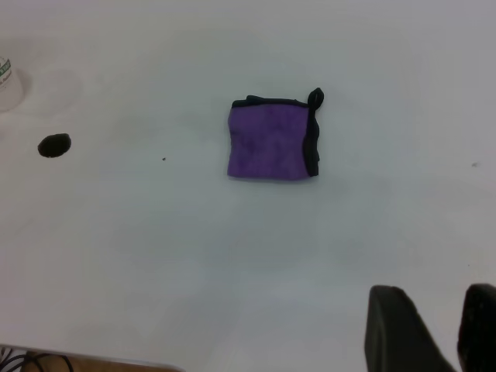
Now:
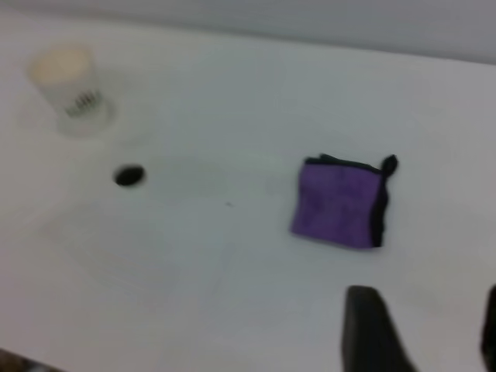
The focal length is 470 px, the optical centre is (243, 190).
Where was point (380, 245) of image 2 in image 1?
[315, 174]
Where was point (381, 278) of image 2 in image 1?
[319, 205]
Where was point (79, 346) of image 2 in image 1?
[26, 320]
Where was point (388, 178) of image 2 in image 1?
[316, 110]
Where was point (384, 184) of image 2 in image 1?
[313, 117]
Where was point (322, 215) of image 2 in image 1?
[256, 155]
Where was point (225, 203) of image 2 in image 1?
[159, 158]
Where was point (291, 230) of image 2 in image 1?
[228, 173]
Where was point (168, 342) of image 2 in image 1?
[118, 300]
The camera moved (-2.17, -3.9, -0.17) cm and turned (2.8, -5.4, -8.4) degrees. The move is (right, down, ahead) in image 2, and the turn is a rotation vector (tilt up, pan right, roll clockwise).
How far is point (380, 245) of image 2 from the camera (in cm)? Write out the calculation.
In image 1: (315, 174)
Lens distortion: small
With the camera's turn undone = (315, 174) rotated by (-2.8, 5.4, 8.4) degrees = (361, 211)
Parallax in y = 211 - 245 = -34 px
Pixels from centre = 211 - 190 = 21 px
Depth = (focal length * move down - pixels from centre * move ahead) / parallax = (470 * (-3.9) - 21 * (-0.17)) / (-34) = (-1833 - (-3.57)) / (-34) = -1829.43 / (-34) = 53.8 cm
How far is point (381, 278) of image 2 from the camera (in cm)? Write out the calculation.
In image 1: (319, 205)
Lens distortion: small
With the camera's turn undone = (319, 205) rotated by (-2.8, 5.4, 8.4) degrees = (361, 243)
Parallax in y = 243 - 278 = -35 px
Pixels from centre = 243 - 190 = 53 px
Depth = (focal length * move down - pixels from centre * move ahead) / parallax = (470 * (-3.9) - 53 * (-0.17)) / (-35) = (-1833 - (-9.01)) / (-35) = -1823.99 / (-35) = 52.1 cm
